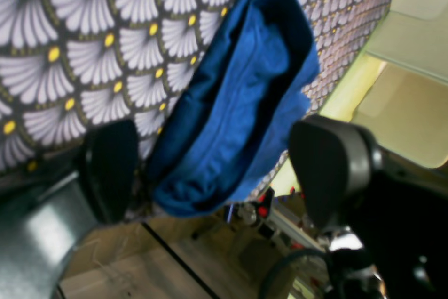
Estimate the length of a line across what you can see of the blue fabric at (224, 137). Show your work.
Real size ≈ 19.3 cm
Opposite edges: (181, 216), (298, 5)
Size in pixels = √((298 − 181)² + (216 − 5)²) = 241 px
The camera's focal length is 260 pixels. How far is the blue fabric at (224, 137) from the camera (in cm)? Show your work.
Depth = focal length × real size ÷ size in pixels = 260 × 19.3 ÷ 241 = 20.8 cm
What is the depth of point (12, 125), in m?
0.117
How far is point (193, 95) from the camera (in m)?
0.194
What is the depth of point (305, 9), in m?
0.280
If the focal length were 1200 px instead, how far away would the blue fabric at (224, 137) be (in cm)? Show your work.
Depth = focal length × real size ÷ size in pixels = 1200 × 19.3 ÷ 241 = 96.1 cm
